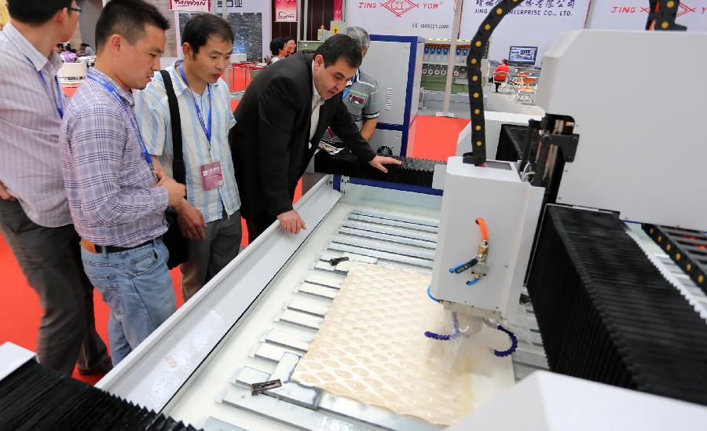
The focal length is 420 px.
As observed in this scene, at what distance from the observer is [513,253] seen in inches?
42.4

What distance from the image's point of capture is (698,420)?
38 cm

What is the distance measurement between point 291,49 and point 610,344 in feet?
20.8

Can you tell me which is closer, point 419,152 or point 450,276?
point 450,276

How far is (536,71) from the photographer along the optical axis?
9086 millimetres

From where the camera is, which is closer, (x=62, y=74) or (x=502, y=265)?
(x=502, y=265)

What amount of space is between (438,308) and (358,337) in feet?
1.11

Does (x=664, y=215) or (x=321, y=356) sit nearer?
(x=664, y=215)

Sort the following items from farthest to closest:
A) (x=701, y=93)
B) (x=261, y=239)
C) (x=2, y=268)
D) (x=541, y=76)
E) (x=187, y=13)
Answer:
(x=187, y=13) → (x=2, y=268) → (x=261, y=239) → (x=541, y=76) → (x=701, y=93)

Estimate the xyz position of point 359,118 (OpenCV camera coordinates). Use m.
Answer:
(0.04, -0.70, 2.99)

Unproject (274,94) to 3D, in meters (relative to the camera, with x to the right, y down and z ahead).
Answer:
(-0.33, -0.51, 1.76)

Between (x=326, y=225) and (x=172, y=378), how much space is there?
1.11 m

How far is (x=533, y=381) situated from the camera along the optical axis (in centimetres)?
42

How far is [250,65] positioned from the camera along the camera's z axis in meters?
9.29

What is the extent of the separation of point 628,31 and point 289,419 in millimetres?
1112

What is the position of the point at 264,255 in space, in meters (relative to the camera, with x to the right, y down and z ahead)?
(-0.34, 0.15, 1.56)

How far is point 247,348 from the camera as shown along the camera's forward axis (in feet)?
3.96

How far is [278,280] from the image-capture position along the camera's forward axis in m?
1.53

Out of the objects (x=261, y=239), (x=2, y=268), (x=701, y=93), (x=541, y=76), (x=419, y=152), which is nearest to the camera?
(x=701, y=93)

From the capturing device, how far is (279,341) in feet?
4.06

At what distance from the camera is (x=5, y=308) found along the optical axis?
2.40 meters

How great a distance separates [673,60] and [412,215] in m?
1.47

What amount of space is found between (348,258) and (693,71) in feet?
4.04
